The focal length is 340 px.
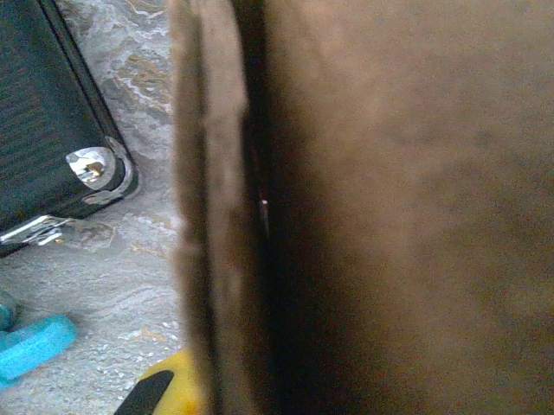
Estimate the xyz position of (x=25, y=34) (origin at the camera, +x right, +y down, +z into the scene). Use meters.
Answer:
(-0.120, -0.081, 0.157)

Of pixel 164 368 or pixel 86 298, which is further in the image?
pixel 86 298

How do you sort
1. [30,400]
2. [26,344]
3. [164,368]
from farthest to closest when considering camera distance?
[30,400] → [26,344] → [164,368]

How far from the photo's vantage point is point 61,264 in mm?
210

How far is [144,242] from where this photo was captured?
215mm

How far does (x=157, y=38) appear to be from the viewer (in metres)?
0.228

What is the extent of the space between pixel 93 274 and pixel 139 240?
1.37 inches

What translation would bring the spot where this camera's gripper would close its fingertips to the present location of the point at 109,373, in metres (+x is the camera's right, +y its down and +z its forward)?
(-0.107, 0.066, 0.113)

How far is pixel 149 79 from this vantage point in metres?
0.225

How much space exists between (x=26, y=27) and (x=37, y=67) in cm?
2.2

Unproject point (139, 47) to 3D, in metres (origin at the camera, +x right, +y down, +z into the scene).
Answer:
(-0.095, -0.108, 0.226)

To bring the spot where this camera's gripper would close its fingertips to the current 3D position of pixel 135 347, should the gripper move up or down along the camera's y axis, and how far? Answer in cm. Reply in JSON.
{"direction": "down", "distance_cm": 5.1}

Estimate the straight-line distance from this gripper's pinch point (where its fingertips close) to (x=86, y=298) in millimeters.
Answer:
170

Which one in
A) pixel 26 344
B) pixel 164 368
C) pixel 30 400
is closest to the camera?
pixel 164 368

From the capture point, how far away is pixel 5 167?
5.92 inches

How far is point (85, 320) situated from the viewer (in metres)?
0.208

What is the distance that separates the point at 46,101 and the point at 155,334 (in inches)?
5.60

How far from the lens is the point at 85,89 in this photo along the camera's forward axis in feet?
0.574

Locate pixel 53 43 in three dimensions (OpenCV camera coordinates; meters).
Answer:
(-0.113, -0.082, 0.166)

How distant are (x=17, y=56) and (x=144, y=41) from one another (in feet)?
0.293

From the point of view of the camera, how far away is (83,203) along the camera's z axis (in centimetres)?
17.2

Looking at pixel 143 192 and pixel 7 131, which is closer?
pixel 7 131

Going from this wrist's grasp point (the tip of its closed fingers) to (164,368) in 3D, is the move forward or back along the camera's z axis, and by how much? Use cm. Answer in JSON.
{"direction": "back", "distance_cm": 2.8}

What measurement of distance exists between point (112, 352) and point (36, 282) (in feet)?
0.211

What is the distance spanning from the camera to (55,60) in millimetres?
162

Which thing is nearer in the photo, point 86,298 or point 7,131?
point 7,131

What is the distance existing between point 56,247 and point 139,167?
0.072 meters
